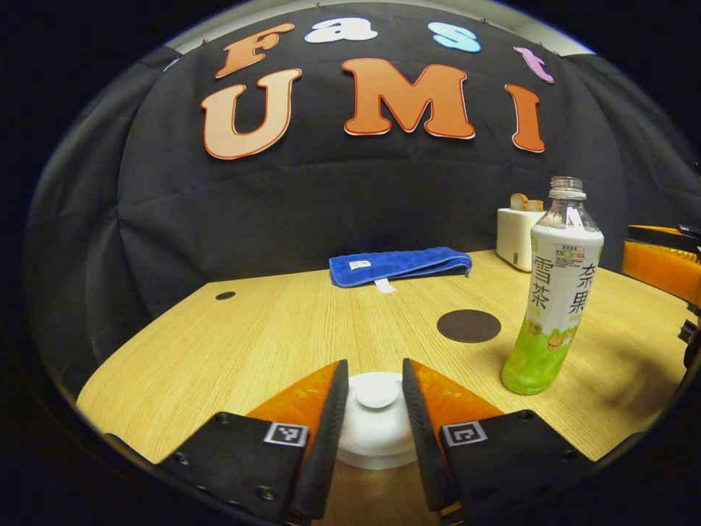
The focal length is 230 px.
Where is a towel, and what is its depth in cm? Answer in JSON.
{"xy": [400, 264], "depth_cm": 58.5}
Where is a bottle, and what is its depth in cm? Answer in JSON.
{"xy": [553, 292], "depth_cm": 13.1}
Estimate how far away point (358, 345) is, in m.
0.315
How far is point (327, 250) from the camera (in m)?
0.650
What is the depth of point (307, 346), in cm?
31.7
